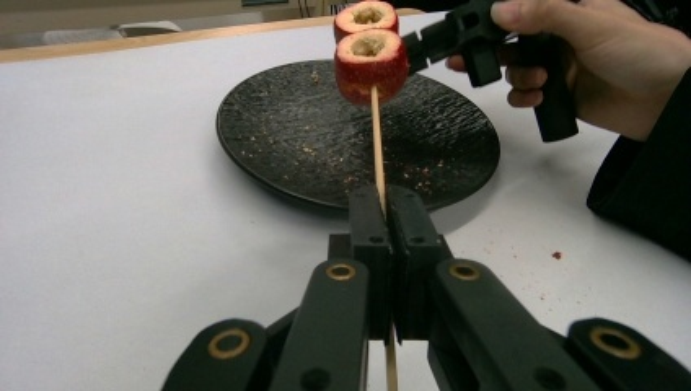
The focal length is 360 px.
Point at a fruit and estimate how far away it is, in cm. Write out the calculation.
Location: (370, 59)
Edge pixels: (334, 66), (408, 66)
Span in pixels = 408 - 334 = 74 px
Actual span ~ 3.5 cm
Depth = focal length * actual span / span in pixels = 360 * 3.5 / 74 = 17.0 cm
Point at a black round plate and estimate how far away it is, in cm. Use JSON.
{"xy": [294, 131], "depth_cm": 26.7}
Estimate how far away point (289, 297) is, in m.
0.175
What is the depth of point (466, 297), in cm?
6.4
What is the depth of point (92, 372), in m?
0.142
